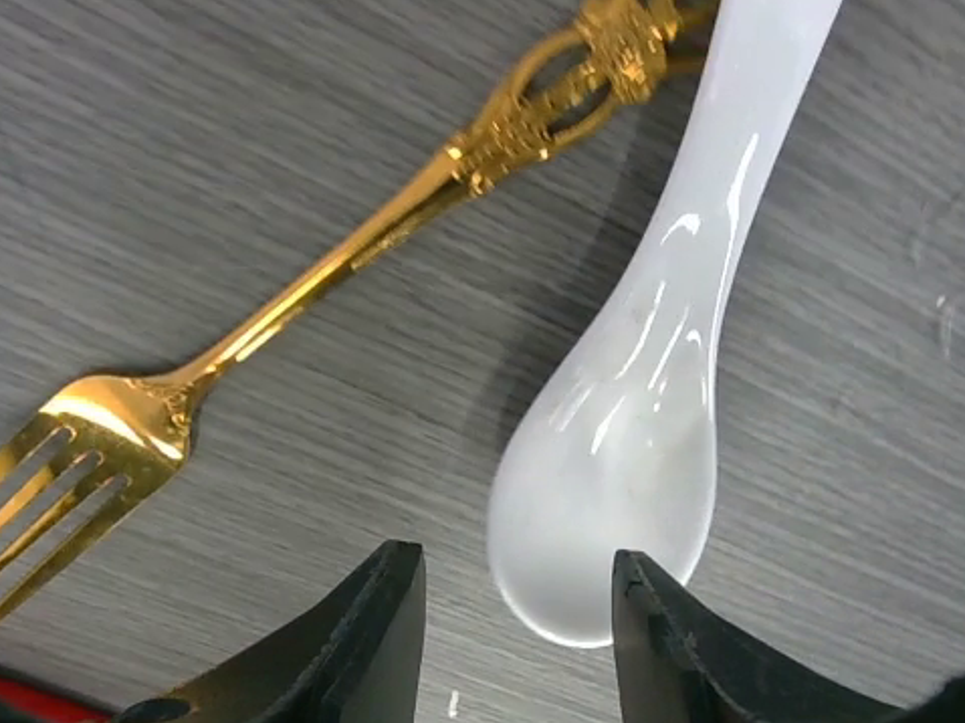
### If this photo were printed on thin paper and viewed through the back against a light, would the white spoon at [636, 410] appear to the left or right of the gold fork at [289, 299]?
left

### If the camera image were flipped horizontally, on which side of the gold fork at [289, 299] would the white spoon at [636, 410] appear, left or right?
left

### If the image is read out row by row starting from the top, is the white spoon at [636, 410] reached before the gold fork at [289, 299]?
no

